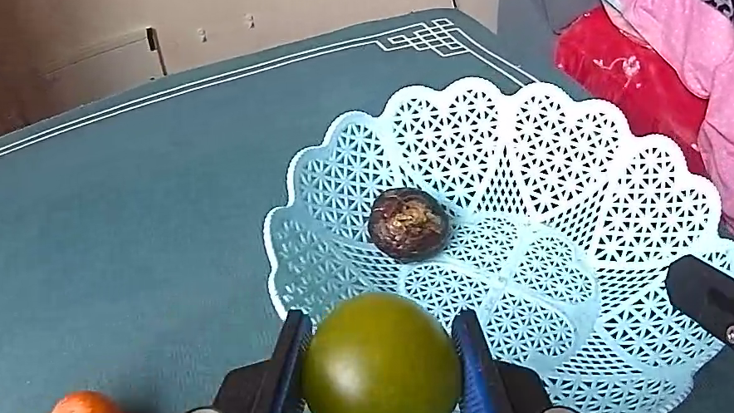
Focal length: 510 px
With two side-by-side cameras at this spot, which would have the smaller pixel offset between views: the dark brown fruit at x=408, y=225 or the green tomato at x=381, y=379? the dark brown fruit
Would the green tomato at x=381, y=379 need a longer hook than the dark brown fruit at x=408, y=225 to pull it in to the camera? no
If every pixel's x were replaced by width minus x, which side would the pale blue lattice basket at x=574, y=213 land on, left or right? left
